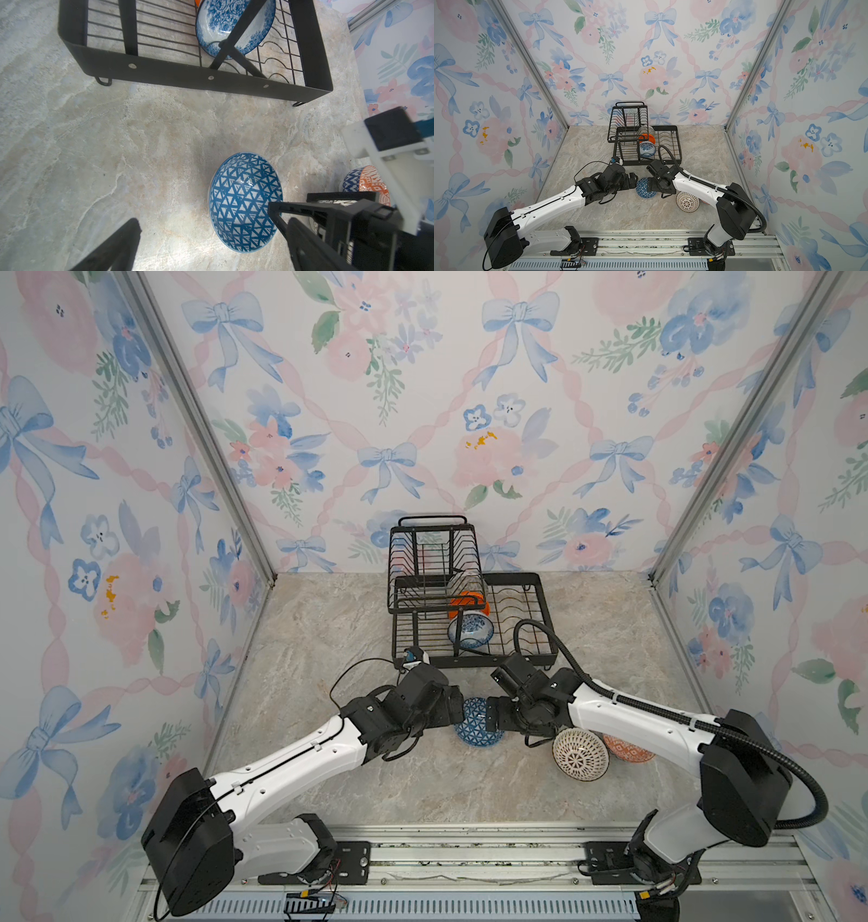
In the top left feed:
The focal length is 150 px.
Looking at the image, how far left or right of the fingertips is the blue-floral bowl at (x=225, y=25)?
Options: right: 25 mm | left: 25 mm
right: 25 mm
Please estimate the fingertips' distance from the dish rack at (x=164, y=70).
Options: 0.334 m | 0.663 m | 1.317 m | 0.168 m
0.168 m
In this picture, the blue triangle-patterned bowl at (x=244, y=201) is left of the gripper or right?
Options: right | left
right
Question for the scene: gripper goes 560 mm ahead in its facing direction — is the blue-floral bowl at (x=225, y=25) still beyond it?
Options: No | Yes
No
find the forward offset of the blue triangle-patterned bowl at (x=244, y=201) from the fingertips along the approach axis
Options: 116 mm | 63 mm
116 mm
